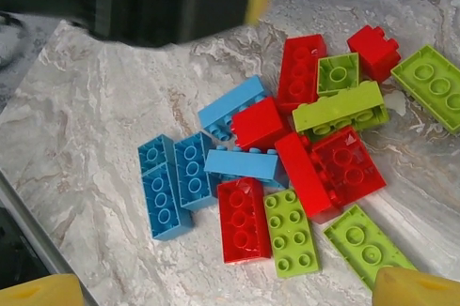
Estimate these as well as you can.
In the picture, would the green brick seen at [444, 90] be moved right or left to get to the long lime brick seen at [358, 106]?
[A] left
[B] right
A
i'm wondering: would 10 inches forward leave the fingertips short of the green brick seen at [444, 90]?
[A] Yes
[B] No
B
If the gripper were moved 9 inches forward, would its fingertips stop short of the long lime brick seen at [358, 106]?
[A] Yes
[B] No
B
